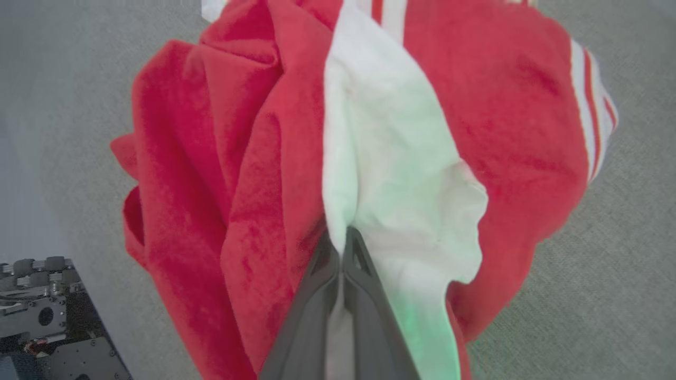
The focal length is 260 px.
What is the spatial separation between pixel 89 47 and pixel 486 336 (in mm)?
306

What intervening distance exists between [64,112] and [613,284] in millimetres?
336

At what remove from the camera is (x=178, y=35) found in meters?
0.171

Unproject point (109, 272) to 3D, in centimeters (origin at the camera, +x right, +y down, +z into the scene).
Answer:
(-13.8, 5.0, 15.4)

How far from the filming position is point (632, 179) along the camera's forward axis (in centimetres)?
13.2

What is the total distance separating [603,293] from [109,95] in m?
0.300

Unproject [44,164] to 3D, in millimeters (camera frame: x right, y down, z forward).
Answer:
(-198, -17, 167)

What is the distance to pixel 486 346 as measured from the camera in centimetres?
11.4

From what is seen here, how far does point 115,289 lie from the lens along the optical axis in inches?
5.99

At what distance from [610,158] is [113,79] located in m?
0.305

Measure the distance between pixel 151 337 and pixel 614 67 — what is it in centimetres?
32.7

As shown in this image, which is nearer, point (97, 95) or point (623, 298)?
point (623, 298)

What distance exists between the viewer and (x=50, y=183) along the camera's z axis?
0.543 feet

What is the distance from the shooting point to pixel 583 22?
0.563ft

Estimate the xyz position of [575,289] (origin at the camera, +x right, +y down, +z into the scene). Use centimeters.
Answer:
(11.1, 4.6, 11.8)

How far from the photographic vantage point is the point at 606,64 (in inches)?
6.25

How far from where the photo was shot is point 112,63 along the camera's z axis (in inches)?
6.80

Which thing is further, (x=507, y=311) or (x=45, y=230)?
(x=45, y=230)

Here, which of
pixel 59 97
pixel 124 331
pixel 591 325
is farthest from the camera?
pixel 59 97

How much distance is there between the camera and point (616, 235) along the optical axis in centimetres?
12.4

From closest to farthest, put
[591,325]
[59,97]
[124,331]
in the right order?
[591,325]
[124,331]
[59,97]

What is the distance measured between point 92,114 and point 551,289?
0.281 meters

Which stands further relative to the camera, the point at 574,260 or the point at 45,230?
the point at 45,230
